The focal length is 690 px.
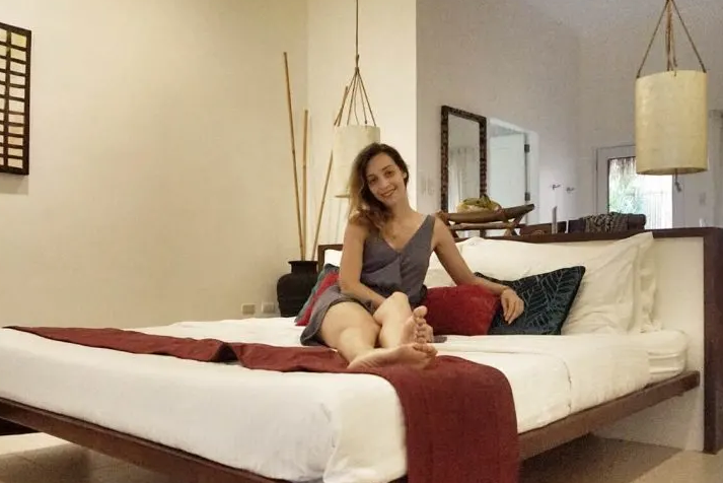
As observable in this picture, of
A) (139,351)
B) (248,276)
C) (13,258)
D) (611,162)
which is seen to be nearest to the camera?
(139,351)

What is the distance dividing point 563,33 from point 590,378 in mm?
5993

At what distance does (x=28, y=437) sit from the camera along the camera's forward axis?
2.92 metres

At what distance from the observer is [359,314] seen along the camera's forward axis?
206cm

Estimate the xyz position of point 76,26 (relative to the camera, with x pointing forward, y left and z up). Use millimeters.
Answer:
(4530, 1800, 1354)

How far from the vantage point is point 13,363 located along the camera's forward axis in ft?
7.13

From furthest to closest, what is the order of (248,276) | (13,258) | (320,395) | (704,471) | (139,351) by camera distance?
(248,276)
(13,258)
(704,471)
(139,351)
(320,395)

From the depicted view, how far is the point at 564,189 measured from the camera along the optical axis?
7215mm

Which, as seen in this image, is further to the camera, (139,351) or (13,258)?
(13,258)

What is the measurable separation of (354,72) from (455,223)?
2.04m

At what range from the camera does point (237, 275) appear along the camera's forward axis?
17.5ft

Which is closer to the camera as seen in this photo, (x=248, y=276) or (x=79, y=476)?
(x=79, y=476)

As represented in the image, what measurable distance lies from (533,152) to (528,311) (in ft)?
14.4

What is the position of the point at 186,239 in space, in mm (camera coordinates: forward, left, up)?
(5035, 1260, 7)

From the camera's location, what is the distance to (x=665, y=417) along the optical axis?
9.01 feet

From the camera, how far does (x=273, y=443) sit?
1334mm

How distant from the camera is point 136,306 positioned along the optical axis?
186 inches

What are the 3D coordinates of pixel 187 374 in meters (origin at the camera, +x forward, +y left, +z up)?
(1.59, 0.40, -0.31)

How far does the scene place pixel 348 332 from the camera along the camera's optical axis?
1910mm

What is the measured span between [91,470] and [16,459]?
0.37 m

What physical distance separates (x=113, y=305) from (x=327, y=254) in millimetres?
1696

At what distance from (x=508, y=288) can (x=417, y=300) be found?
1.35ft

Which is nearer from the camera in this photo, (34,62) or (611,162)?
(34,62)
